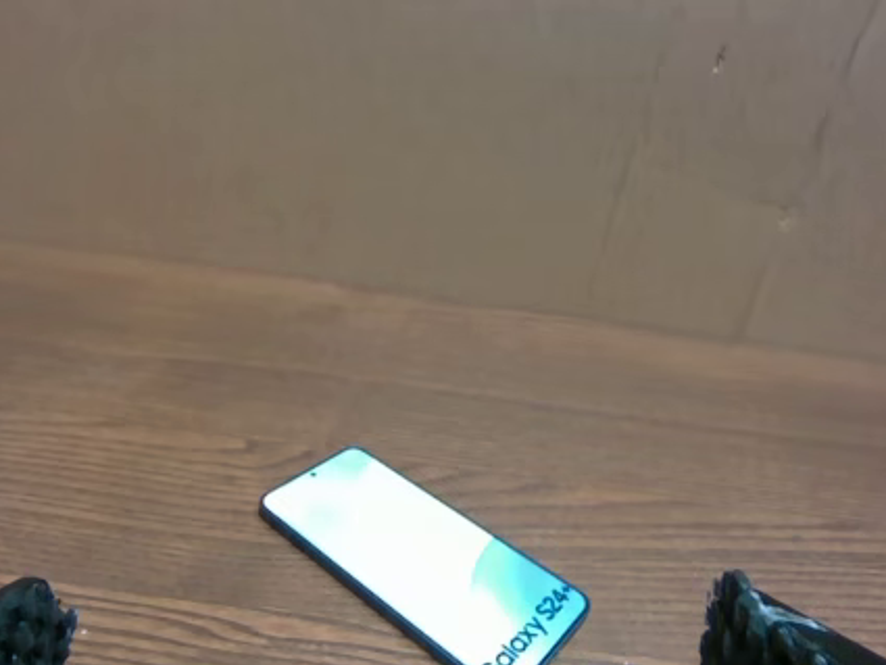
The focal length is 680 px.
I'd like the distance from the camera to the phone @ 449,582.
315 millimetres
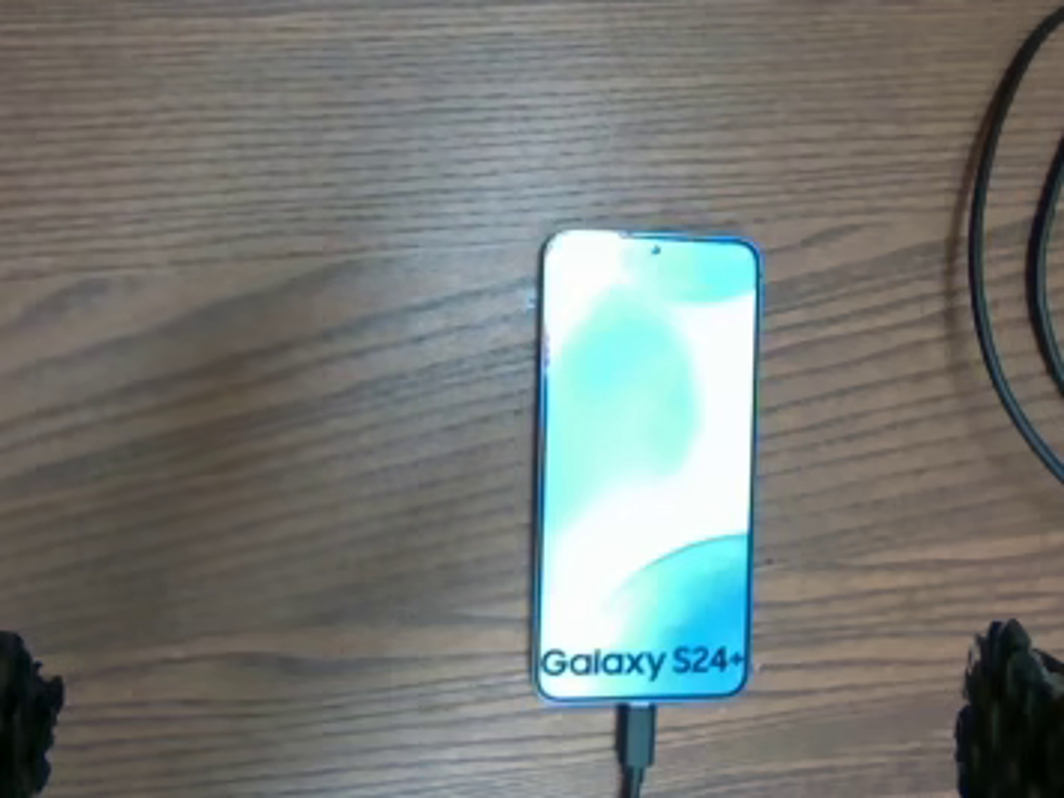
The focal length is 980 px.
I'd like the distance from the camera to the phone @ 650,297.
328 millimetres
